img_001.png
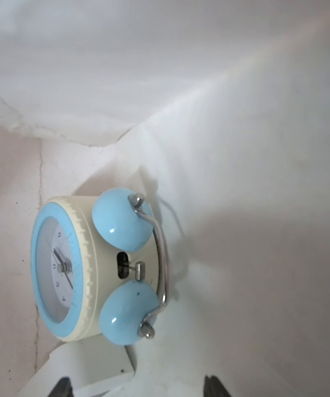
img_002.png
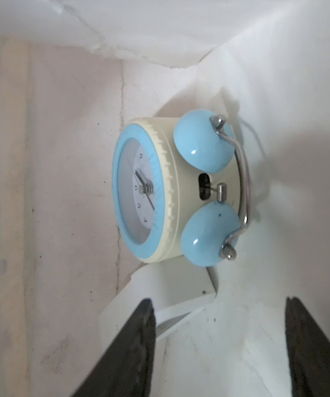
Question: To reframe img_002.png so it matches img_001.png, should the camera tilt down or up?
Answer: up

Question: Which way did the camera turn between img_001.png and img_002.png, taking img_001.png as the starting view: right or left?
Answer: left

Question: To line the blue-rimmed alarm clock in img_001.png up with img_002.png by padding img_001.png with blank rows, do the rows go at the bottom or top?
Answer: bottom

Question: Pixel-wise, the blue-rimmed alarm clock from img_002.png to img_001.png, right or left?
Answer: left

